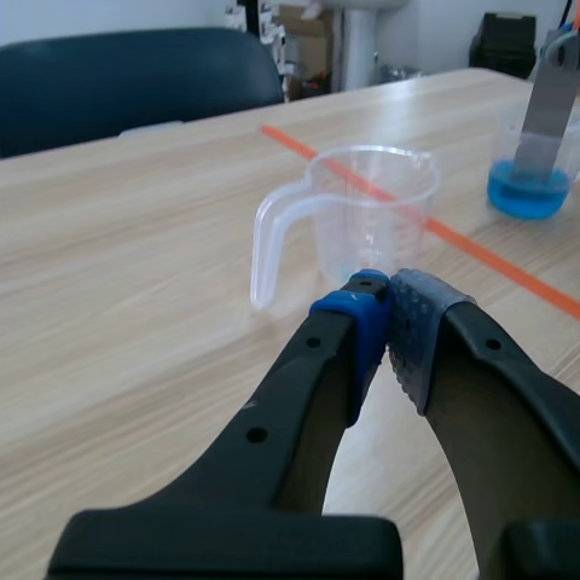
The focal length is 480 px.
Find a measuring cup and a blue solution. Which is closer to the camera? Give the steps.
Measuring cup: at (383, 222), depth ≈ 31.3 cm
Blue solution: at (526, 198), depth ≈ 45.7 cm
Depths: 31.3 < 45.7
Closer to the camera: measuring cup
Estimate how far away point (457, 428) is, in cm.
9.2
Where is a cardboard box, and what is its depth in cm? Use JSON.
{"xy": [311, 35], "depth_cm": 255.9}
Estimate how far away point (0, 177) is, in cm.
48.7
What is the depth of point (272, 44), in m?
1.967
